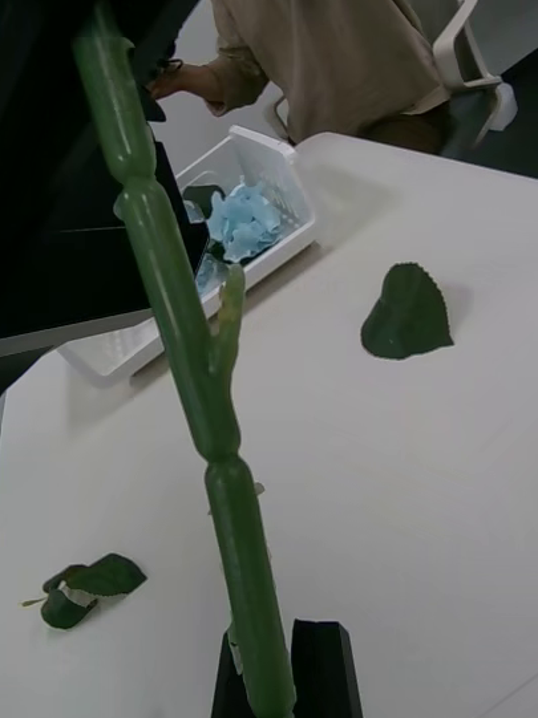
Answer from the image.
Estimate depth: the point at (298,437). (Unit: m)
0.454

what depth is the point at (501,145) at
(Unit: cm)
212.1

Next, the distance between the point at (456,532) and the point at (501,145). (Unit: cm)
220.8

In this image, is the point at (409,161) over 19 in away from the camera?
Yes.

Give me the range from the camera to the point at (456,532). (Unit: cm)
32.1

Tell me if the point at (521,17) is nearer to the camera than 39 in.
No.

